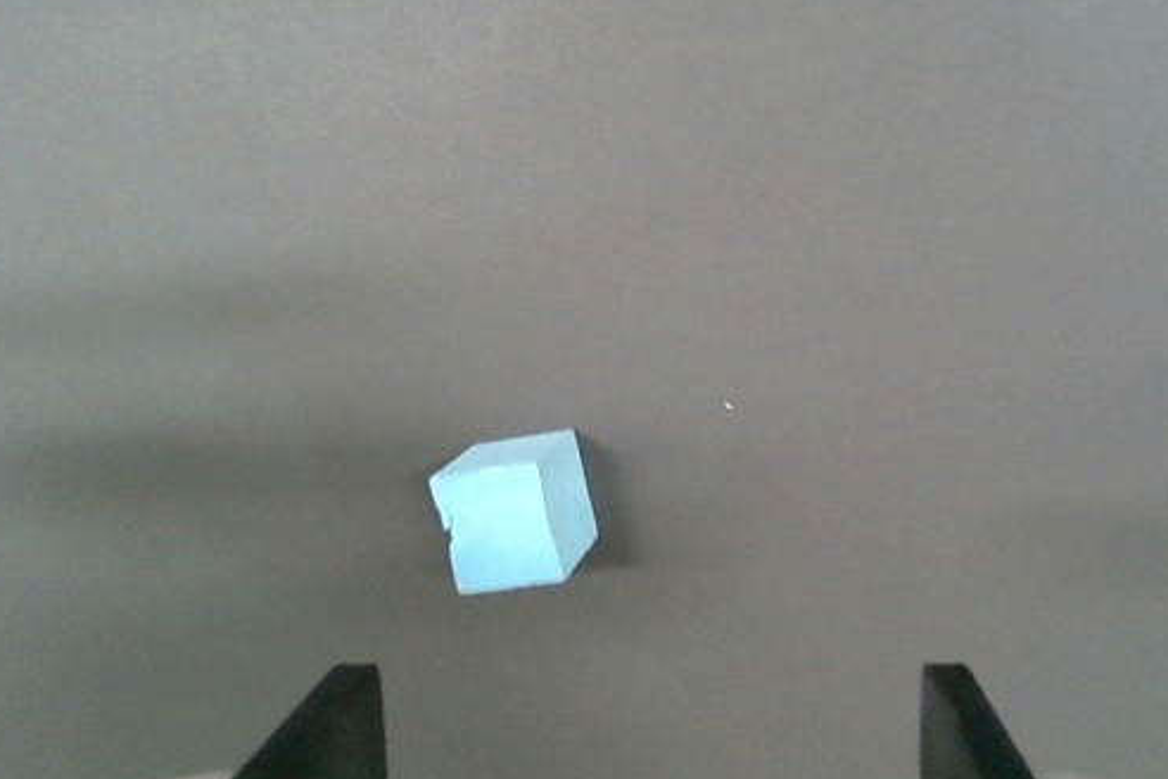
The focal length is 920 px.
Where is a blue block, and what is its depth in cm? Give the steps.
Position in the image: (511, 497)
Endpoints: (446, 529), (588, 498)
Size in the image = √((588 - 446)² + (529 - 498)²) = 145 px
Actual size ≈ 7.5 cm
Depth = focal length · actual size / size in the image = 920 · 7.5 / 145 = 47.6 cm
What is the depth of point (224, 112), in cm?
47.3
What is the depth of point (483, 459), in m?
0.460
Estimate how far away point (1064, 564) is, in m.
0.474
